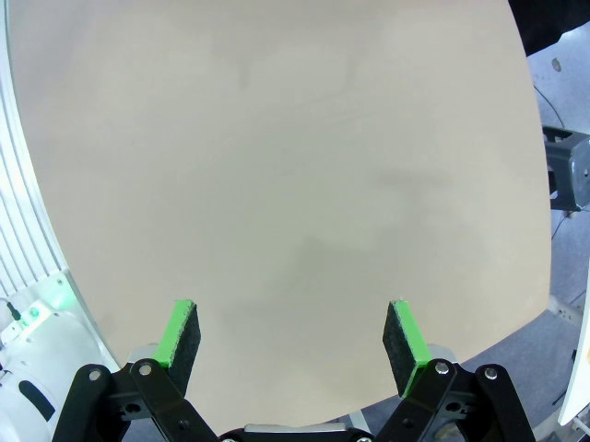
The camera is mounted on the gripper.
As seen in the photo, which lies farther from the camera: the surface at 325,389 or the surface at 254,250?
=> The farther one is the surface at 325,389.
Estimate the distance between the camera and the surface at 387,376. In cm, please.
=> 38.1 cm.
Is the surface at 46,198 set back farther from the camera than the surface at 448,293? True or false?
=> False
Give the depth of the surface at 384,94 relative to the camera. In cm, please.
=> 30.2 cm or so.
Next, the distance between the surface at 325,389 and the surface at 384,94. In cm, please.
=> Approximately 34.0 cm.
